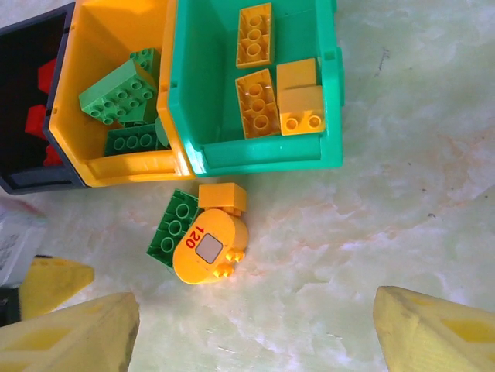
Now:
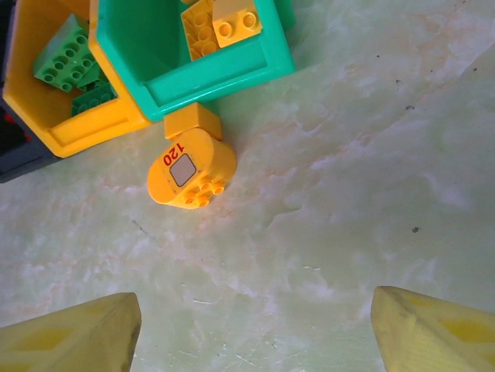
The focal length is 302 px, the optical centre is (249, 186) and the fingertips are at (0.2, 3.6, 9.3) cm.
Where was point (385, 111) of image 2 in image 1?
[411, 213]
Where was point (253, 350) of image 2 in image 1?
out of view
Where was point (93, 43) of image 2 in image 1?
[162, 106]
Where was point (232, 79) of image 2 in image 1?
[285, 162]
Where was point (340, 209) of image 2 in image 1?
[364, 289]
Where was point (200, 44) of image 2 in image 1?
[252, 113]
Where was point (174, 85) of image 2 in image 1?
[229, 154]
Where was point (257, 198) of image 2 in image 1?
[289, 265]
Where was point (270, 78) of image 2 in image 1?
[320, 168]
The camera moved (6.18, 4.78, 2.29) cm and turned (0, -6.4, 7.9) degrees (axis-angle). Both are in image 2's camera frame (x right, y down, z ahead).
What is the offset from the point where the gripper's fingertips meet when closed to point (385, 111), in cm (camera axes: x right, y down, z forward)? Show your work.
In image 1: (411, 213)
Lens distortion: small
Corrected for the turn = (411, 213) rotated by (0, 6.4, -7.9) degrees = (460, 188)
Shift in y = 188 - 111 = 77 px
Pixels from centre = 188 - 186 = 2 px
Depth = (focal length * move down - pixels from centre * move ahead) / shift = (302 * 4.78 - 2 * 2.29) / 77 = (1443.56 - 4.58) / 77 = 1438.98 / 77 = 18.7 cm
Right of the camera = (x - centre x) * depth / focal length = (385 - 249) * 18.7 / 302 = 8.4 cm
Down from the camera = (y - centre y) * depth / focal length = (111 - 186) * 18.7 / 302 = -4.6 cm
Offset = (right, down, depth) - fingertips = (8.4, -4.6, 18.7) - (0.2, 3.6, 9.3) = (8.2, -8.2, 9.4) cm
Is that point where the fingertips would close? no
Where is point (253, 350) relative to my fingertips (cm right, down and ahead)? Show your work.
In image 1: out of view, so can't triangulate
Estimated depth: about 19.5 cm
Right of the camera = (x - centre x) * depth / focal length = (253 - 249) * 19.5 / 302 = 0.3 cm
Down from the camera = (y - centre y) * depth / focal length = (350 - 186) * 19.5 / 302 = 10.6 cm
Offset = (right, down, depth) - fingertips = (0.3, 10.6, 19.5) - (0.2, 3.6, 9.3) = (0.1, 7.0, 10.2) cm
Is that point where the fingertips would close? no
